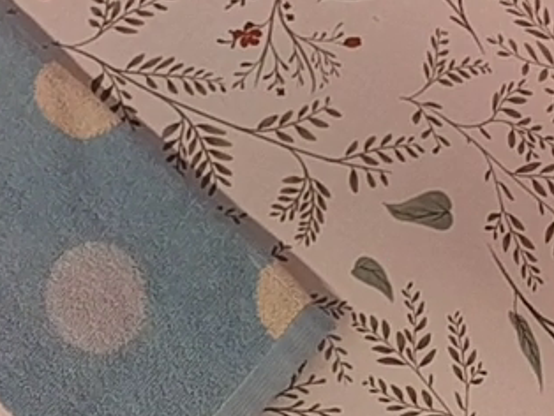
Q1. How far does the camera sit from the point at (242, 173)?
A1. 10.4 in.

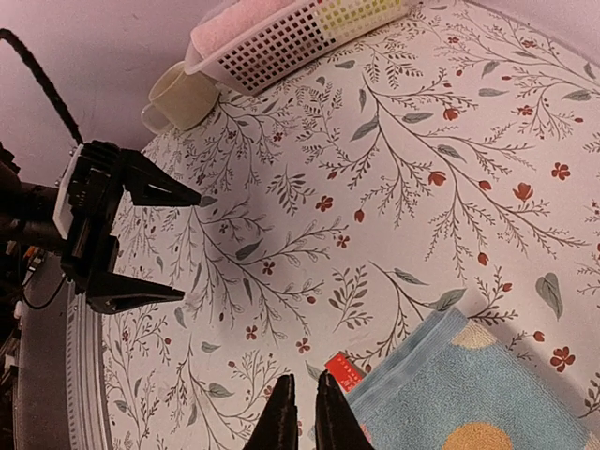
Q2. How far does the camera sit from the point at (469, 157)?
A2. 9.5 in.

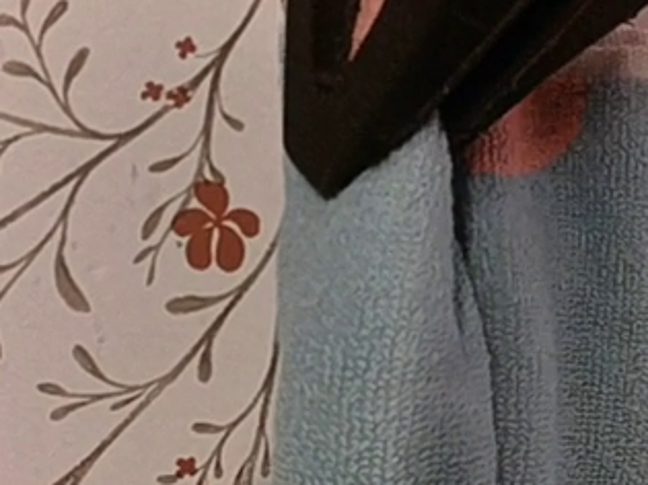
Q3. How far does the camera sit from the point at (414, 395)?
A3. 3.5 in.

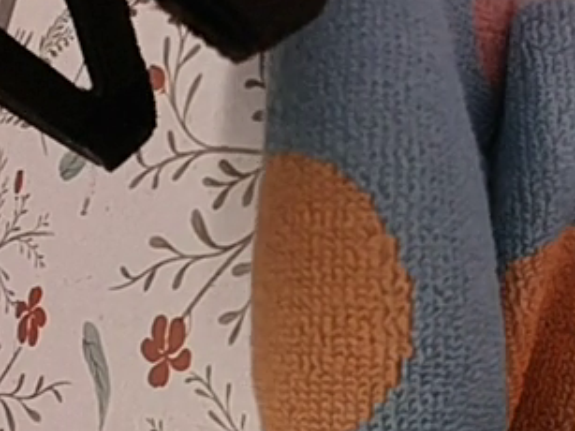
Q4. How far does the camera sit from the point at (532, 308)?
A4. 3.8 in.

